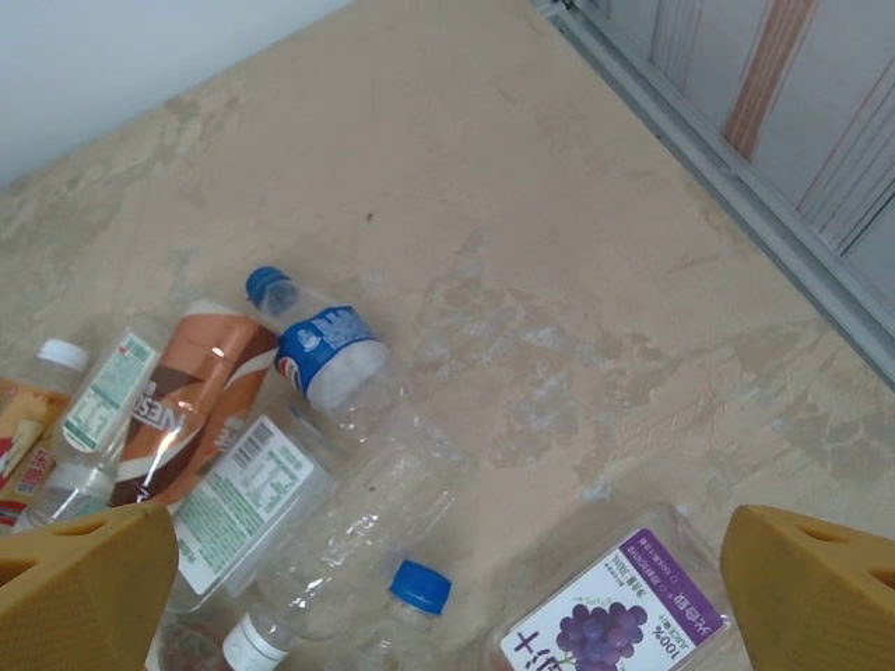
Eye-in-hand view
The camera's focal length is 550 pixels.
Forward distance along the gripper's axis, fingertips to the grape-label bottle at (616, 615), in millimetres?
~104 mm
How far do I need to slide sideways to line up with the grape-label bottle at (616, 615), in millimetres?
Right by 80 mm
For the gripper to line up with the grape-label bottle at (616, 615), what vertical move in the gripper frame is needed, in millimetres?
Down by 165 mm
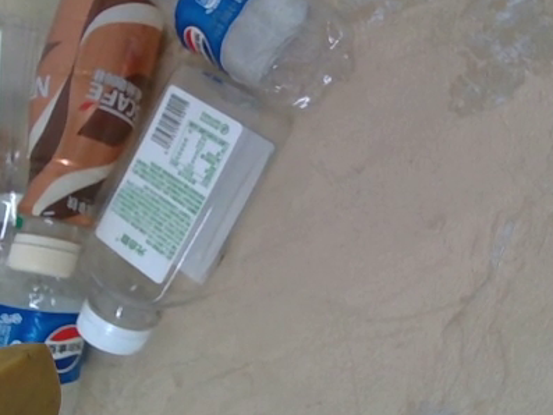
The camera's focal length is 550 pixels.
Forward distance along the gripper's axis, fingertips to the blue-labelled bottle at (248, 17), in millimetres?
~209 mm
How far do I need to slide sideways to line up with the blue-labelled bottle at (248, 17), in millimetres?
Left by 42 mm
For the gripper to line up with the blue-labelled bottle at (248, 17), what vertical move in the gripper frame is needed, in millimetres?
Up by 19 mm
